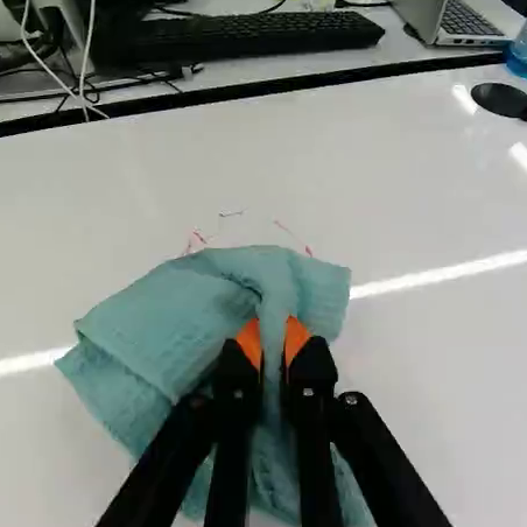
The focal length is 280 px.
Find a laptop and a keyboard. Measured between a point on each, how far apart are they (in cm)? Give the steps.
Laptop: pixel (431, 12), depth ≈ 41.2 cm
Keyboard: pixel (191, 39), depth ≈ 39.5 cm
Offset across the image ≈ 36.5 cm
Depth offset = 41.2 - 39.5 = 1.7 cm
Distance = sqrt(offset across the image^2 + depth offset^2) = sqrt(36.5^2 + 1.7^2) = 36.5 cm
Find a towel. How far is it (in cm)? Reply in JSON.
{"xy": [149, 341], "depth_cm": 16.8}
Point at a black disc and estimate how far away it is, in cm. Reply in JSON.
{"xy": [501, 99], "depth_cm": 37.7}
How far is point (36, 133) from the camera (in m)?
0.35
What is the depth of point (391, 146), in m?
0.33
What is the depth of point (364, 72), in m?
0.42
